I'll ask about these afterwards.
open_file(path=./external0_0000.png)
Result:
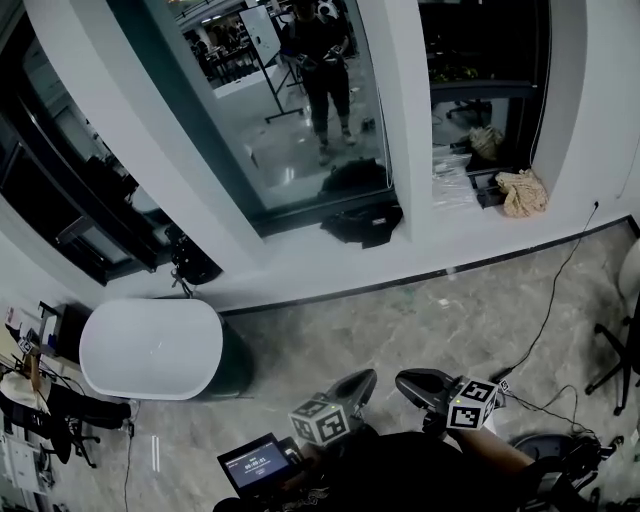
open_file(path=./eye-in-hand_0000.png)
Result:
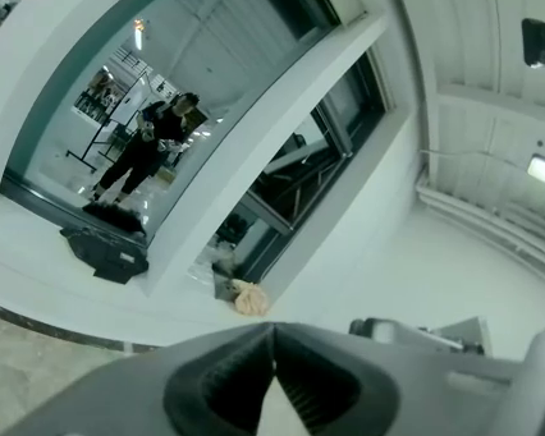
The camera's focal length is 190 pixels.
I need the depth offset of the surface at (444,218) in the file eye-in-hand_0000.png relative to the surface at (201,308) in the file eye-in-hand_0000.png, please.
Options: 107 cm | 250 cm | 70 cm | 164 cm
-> 107 cm
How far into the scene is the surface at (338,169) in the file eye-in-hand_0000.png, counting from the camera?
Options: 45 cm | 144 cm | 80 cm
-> 144 cm
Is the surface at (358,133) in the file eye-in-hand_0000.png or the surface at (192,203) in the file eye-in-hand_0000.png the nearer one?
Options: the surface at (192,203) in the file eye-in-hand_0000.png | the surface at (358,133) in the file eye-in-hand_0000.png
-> the surface at (192,203) in the file eye-in-hand_0000.png
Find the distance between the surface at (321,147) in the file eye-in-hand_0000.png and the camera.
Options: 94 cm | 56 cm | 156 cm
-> 156 cm
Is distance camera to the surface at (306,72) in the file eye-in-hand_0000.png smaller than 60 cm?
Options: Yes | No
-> No
